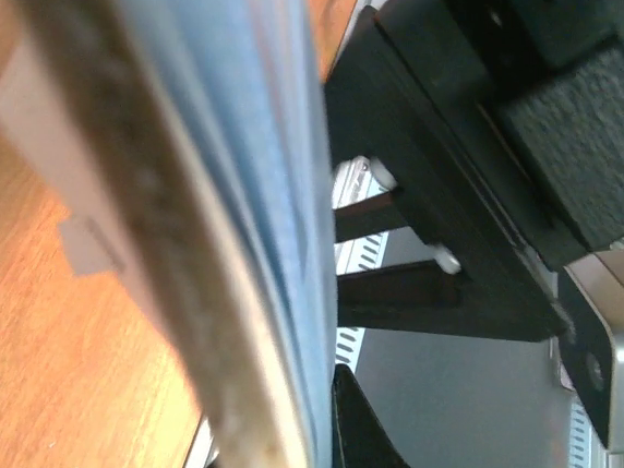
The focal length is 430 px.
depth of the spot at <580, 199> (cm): 6.5
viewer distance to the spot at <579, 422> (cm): 56.3
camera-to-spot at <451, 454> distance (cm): 45.4
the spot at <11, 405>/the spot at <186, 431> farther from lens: spot at <186, 431>
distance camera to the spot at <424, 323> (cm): 9.9
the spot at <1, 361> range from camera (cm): 29.5
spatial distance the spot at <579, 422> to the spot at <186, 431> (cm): 51.5
